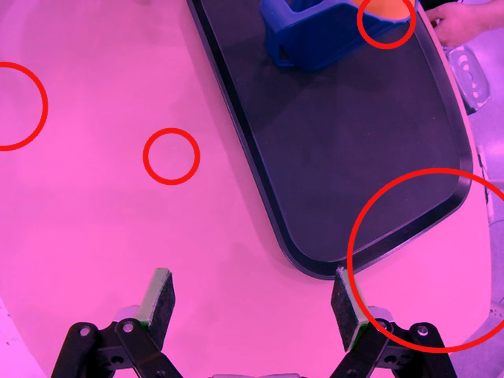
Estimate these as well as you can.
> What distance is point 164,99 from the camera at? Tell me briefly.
22.6 cm or so.
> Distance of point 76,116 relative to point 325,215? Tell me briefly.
24.4 cm
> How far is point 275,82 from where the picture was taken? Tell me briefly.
Estimated at 23.8 cm.
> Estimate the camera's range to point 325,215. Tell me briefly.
Roughly 25.0 cm from the viewpoint.
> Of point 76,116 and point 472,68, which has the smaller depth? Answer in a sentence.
Point 76,116 sits closer.
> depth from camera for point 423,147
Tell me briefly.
Maybe 26.8 cm.
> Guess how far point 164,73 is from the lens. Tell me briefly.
Depth: 22.4 cm.
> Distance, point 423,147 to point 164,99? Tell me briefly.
26.7 cm or so.
